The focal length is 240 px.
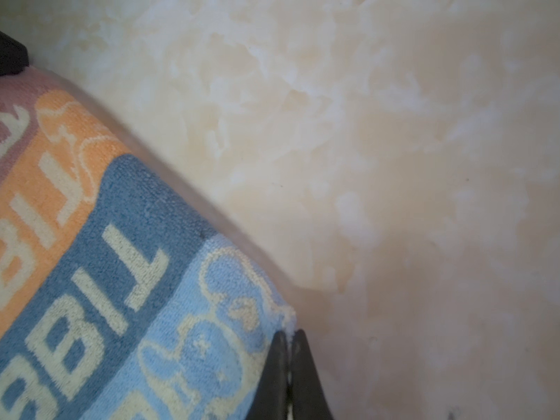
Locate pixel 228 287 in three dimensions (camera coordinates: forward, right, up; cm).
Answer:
(10.6, -2.3, -3.2)

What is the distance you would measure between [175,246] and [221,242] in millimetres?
23

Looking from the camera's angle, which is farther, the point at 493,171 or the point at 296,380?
the point at 493,171

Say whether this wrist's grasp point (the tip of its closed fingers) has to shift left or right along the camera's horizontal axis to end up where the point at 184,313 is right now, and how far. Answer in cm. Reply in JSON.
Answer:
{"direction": "left", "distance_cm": 4.6}

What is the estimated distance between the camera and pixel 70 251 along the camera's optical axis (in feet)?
0.430

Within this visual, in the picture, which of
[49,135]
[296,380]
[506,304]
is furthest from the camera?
[49,135]

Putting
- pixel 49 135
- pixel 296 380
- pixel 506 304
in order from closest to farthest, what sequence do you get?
1. pixel 296 380
2. pixel 506 304
3. pixel 49 135

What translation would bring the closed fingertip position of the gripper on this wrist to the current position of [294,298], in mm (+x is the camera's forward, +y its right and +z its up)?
(14, 5, 12)

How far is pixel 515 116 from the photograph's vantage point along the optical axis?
0.312ft

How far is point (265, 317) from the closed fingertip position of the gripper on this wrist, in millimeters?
12

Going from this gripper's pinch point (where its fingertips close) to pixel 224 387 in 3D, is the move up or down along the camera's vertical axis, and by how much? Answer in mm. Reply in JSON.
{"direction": "down", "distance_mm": 22}

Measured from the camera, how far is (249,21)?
0.418ft

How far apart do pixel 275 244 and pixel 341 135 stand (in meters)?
0.058

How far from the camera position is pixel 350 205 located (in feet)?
0.350

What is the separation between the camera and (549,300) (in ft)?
0.285

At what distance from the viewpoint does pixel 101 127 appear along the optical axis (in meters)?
0.134

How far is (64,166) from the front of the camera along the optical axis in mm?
135

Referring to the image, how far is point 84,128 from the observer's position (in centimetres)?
13.2

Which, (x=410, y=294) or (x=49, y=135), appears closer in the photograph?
(x=410, y=294)

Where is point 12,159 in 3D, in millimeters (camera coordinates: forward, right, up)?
(145, -159, 28)

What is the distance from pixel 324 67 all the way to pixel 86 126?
5.17 inches

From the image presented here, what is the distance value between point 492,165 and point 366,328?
0.274ft

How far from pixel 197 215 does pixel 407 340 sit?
0.354 ft

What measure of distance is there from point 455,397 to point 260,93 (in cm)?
15.2

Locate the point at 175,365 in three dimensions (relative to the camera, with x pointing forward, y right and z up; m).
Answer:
(0.110, -0.048, -0.067)

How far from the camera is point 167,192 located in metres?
0.121

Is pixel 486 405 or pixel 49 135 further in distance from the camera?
pixel 49 135
